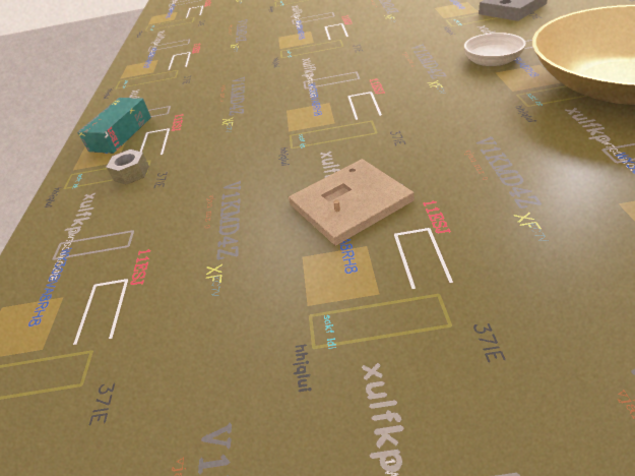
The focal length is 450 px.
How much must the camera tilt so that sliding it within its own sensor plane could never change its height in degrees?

47

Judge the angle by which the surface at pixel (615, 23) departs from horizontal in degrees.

51

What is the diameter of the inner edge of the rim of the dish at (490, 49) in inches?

2.4

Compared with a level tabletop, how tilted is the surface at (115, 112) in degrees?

0

